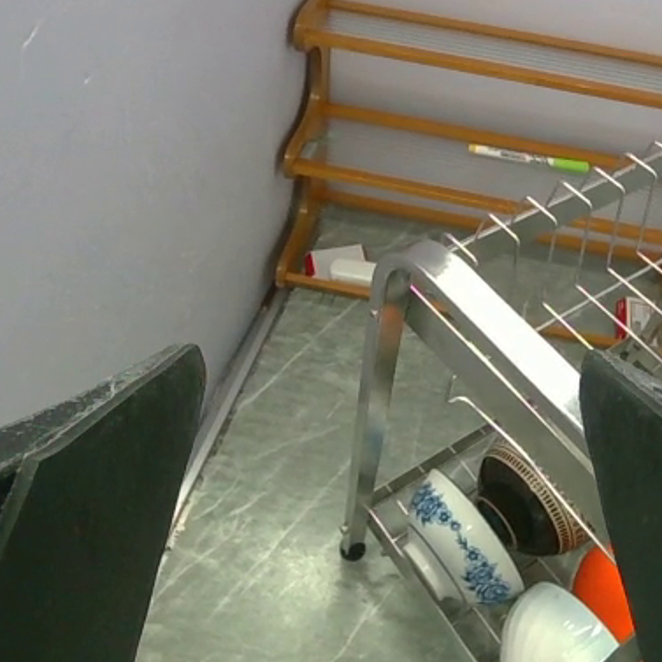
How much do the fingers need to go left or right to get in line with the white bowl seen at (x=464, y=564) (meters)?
Right by 0.049 m
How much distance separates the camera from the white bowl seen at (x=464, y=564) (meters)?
About 0.505 m
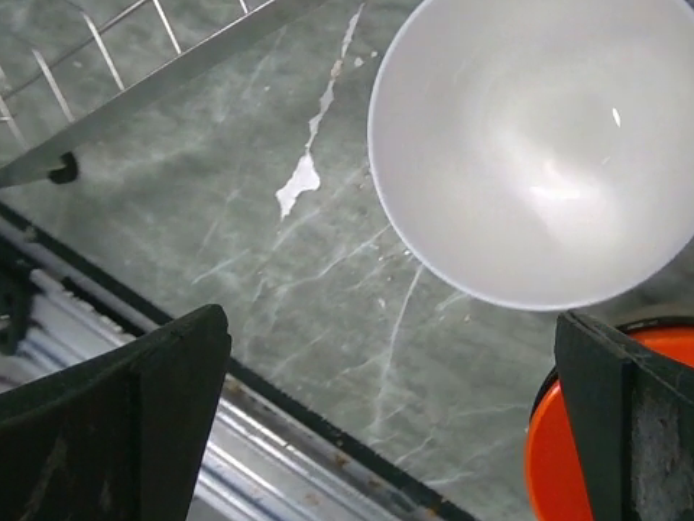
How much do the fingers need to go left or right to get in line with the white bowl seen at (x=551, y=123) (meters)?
Right by 0.058 m
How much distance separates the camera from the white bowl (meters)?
About 0.228 m
